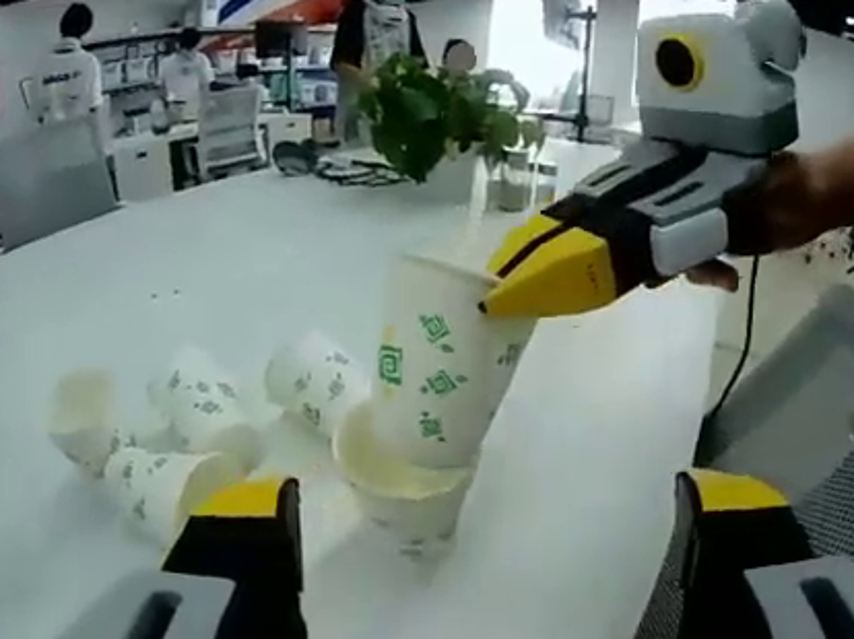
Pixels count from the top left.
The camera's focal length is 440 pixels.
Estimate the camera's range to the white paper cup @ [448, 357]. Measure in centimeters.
approx. 16.8 centimeters
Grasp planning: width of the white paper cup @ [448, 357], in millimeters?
approx. 55 millimeters
